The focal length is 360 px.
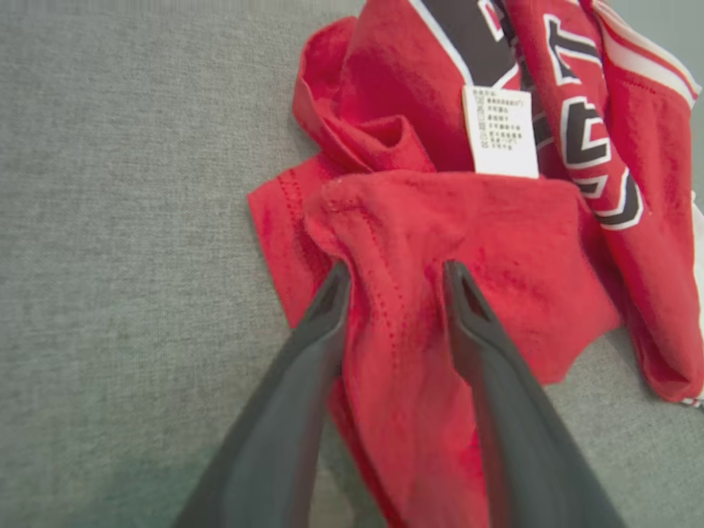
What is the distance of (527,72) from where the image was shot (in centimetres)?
12.0

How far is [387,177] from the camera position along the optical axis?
0.108m

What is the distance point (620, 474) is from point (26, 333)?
192 millimetres

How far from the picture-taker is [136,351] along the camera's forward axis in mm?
96

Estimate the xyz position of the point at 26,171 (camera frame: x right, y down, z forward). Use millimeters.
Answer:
(-90, -25, 104)

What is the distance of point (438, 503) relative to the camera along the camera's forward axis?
9.9 centimetres

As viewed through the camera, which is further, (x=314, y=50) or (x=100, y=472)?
(x=314, y=50)

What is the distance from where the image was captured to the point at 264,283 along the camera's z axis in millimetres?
112

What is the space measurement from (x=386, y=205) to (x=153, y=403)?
0.078 meters

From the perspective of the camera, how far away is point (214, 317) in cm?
10.4

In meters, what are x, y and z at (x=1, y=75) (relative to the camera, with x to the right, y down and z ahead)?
(-0.108, -0.058, 0.112)

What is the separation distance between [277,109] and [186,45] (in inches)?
1.71

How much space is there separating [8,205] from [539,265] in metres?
0.156

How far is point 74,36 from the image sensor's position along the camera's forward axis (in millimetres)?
127

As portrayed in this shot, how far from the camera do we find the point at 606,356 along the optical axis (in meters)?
0.145

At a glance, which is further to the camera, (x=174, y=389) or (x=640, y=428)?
(x=640, y=428)

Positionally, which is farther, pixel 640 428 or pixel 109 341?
pixel 640 428

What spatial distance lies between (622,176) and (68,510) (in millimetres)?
183

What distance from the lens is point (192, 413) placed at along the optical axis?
95 millimetres

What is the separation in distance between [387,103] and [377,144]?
0.016 metres

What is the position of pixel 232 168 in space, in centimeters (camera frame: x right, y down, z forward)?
(-4.0, -3.2, 12.3)
